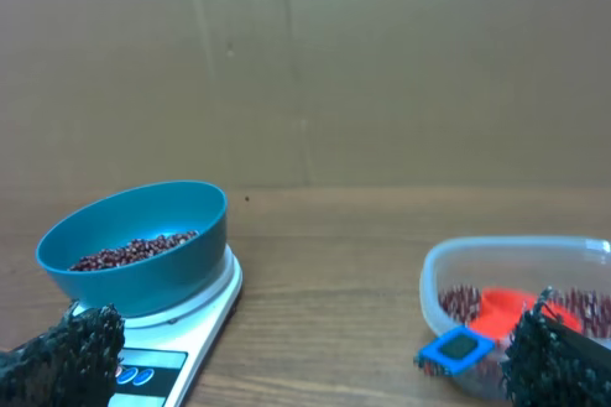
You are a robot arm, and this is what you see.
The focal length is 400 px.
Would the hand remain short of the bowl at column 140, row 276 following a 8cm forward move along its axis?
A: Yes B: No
A
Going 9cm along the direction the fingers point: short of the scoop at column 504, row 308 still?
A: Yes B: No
A
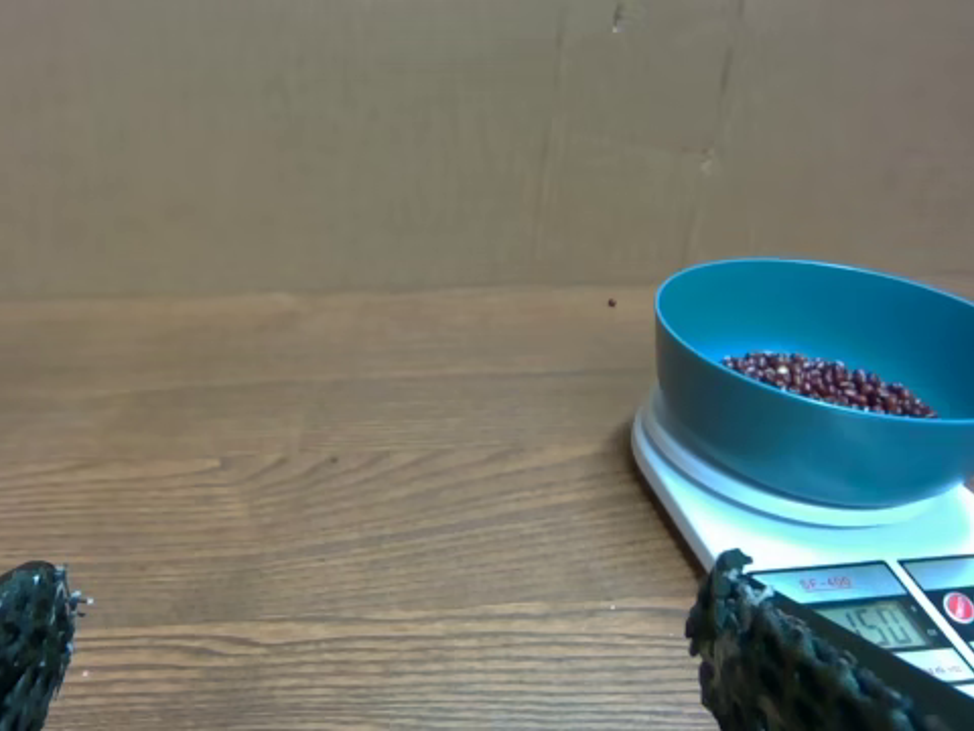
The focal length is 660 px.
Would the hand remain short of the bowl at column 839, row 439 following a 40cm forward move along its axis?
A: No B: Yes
A
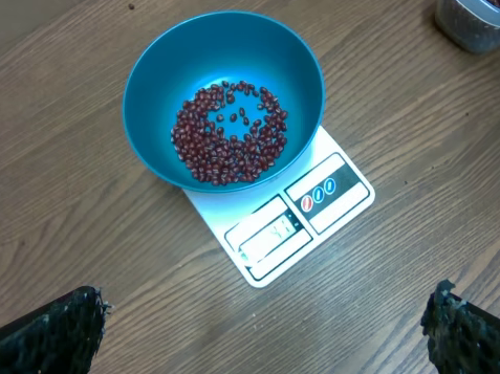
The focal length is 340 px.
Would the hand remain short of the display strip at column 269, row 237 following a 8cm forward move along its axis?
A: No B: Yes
B
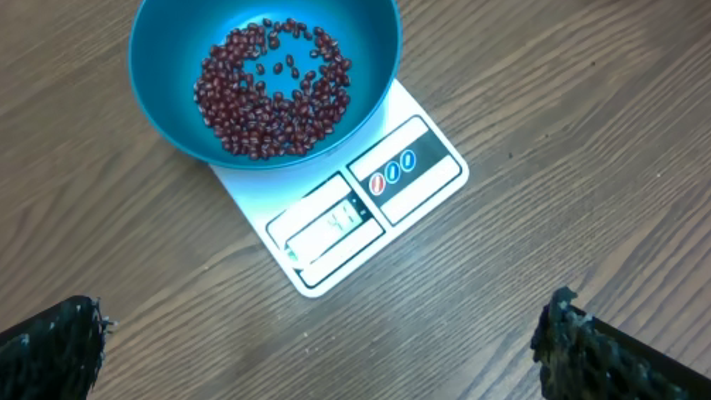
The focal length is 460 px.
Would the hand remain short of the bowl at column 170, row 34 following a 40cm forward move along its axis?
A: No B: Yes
A
